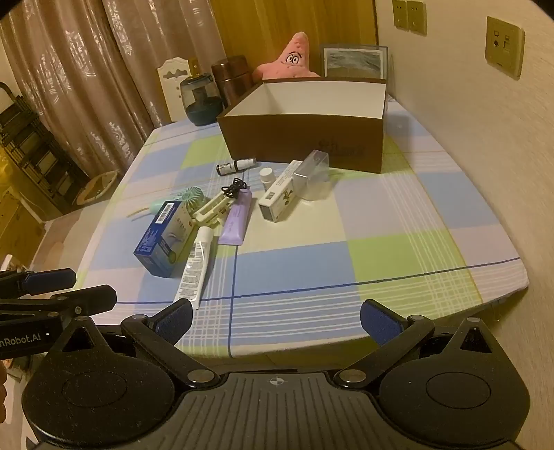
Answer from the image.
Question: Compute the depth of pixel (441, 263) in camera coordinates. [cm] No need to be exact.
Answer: Approximately 32 cm.

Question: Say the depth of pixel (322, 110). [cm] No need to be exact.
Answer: The camera is 64 cm from pixel (322, 110).

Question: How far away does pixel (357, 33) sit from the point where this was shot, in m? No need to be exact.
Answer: 0.60 m or so.

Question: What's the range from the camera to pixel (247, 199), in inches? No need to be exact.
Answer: About 18 in.

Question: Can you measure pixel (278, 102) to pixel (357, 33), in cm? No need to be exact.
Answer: Best guess: 38 cm.

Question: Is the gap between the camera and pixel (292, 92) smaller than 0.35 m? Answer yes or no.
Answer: No

